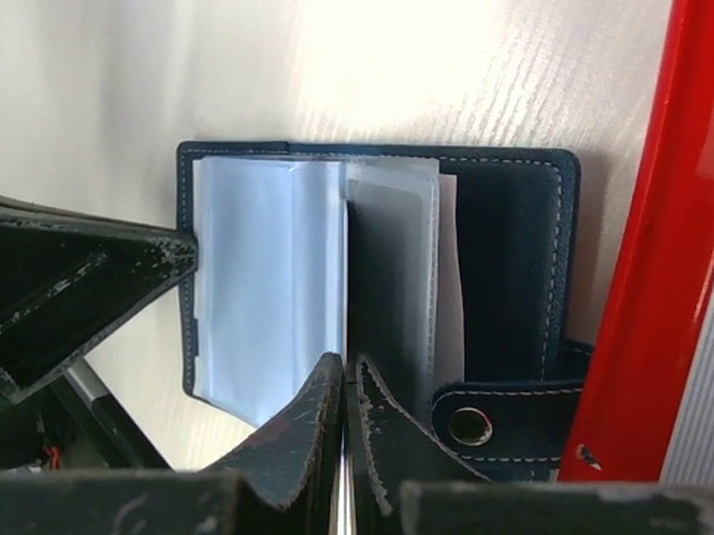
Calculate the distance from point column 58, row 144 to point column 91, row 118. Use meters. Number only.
0.044
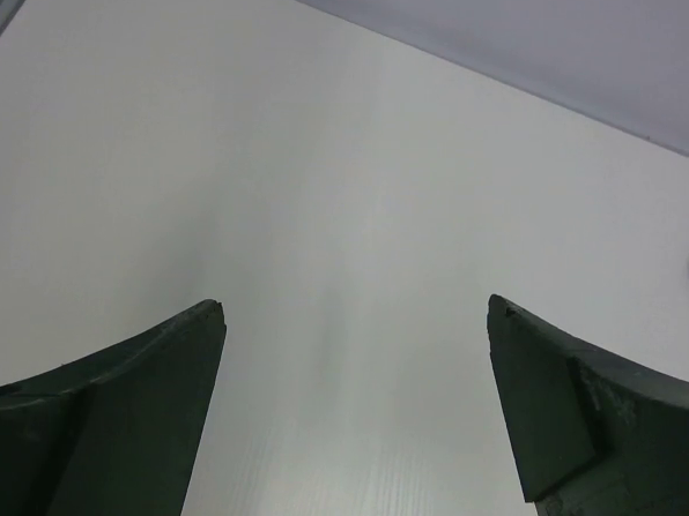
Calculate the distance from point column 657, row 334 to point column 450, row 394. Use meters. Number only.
0.257
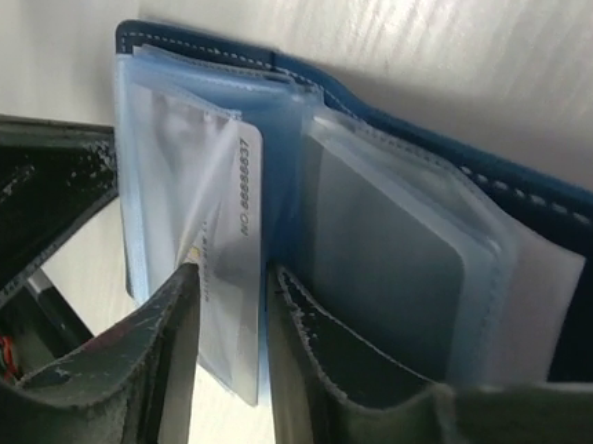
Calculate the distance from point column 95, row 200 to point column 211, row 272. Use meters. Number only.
0.050
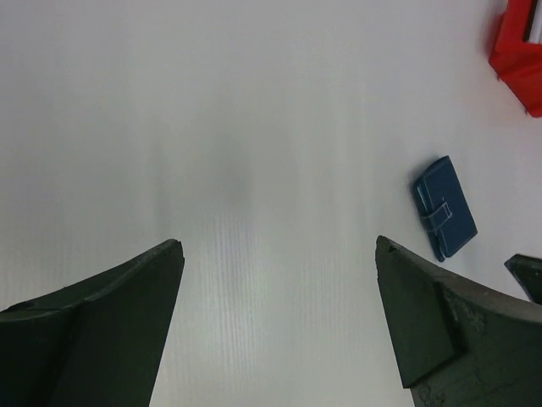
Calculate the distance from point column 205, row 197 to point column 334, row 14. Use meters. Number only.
0.235
